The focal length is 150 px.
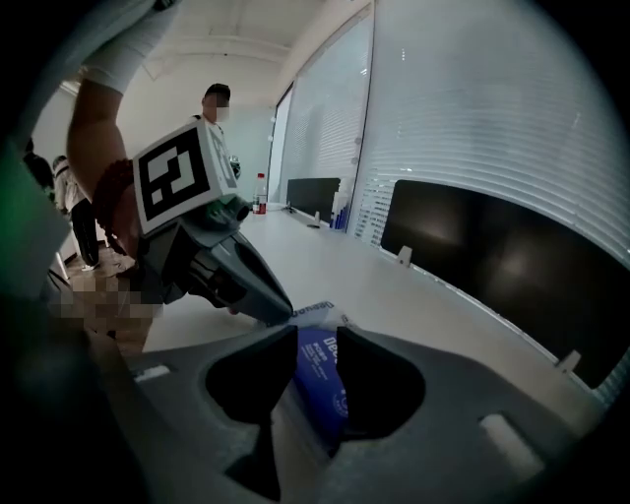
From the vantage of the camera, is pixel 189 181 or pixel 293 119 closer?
pixel 189 181

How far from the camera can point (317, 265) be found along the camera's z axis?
354 millimetres

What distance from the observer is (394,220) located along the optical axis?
0.435 meters

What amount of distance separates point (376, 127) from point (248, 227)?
65.4 centimetres

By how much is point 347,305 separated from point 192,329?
232 millimetres

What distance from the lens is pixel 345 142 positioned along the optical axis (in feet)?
2.068

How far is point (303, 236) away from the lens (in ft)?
1.787

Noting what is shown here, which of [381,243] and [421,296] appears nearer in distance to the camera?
[421,296]

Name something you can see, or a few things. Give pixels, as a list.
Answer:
- blue lid [321,369]
- person [217,129]

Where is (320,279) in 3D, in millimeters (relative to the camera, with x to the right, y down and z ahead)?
(10, 56, 300)

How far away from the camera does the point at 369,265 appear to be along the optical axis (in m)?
0.388

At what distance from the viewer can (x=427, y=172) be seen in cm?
34.4

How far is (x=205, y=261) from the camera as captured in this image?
102 mm

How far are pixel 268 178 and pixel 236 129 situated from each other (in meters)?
0.934

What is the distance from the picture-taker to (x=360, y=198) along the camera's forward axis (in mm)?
593

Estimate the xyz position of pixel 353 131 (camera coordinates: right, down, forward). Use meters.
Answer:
(0.178, -0.556, 0.565)

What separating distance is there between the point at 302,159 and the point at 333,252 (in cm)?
94.1

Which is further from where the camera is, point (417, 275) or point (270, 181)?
point (270, 181)
